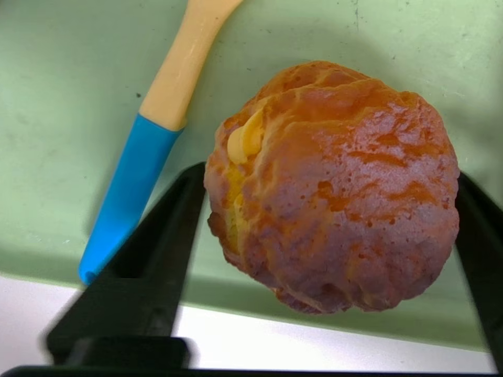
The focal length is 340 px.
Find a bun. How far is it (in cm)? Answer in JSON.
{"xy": [336, 199], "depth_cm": 6.6}
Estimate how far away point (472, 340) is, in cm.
15.4
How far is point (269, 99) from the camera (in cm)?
8.0
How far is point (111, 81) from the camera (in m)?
0.12
